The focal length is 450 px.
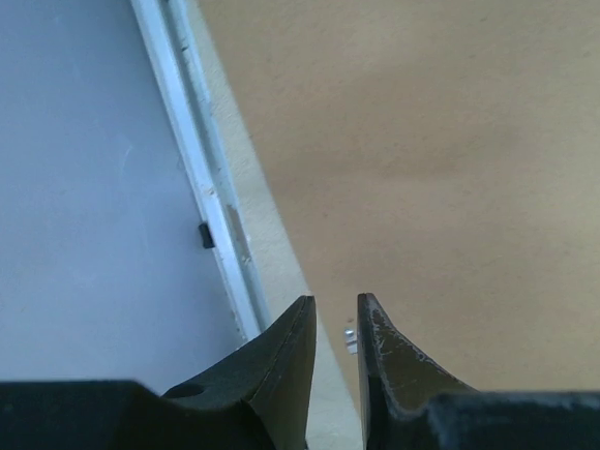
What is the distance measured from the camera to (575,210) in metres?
0.181

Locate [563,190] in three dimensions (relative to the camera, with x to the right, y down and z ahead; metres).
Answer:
(0.114, -0.015, 0.179)

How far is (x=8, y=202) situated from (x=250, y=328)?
0.461ft

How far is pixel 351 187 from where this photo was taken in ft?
0.667

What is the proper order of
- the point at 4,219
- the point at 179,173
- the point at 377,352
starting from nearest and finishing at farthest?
the point at 377,352 < the point at 4,219 < the point at 179,173

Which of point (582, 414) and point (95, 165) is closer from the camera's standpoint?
point (582, 414)

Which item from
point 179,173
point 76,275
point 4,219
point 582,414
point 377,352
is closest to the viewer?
point 582,414

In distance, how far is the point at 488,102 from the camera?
0.173 meters

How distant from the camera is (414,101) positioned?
0.180m

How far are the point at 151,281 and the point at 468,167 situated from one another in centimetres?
17.3

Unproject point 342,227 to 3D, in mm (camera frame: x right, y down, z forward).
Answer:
(21, 1, 213)

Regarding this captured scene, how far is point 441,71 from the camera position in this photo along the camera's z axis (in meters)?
0.173

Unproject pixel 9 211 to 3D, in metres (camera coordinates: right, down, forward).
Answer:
(-0.105, -0.005, 0.177)

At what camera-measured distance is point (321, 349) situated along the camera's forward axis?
248mm

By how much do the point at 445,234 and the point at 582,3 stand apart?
10.6 cm

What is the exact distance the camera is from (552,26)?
0.156 metres

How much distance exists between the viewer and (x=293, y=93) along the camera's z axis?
192mm

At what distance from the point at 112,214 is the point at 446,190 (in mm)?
158

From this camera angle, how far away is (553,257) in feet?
0.630

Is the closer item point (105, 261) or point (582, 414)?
point (582, 414)

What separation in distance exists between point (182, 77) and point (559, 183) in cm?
18.0

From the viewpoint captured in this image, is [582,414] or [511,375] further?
[511,375]

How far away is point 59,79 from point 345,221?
0.137 metres
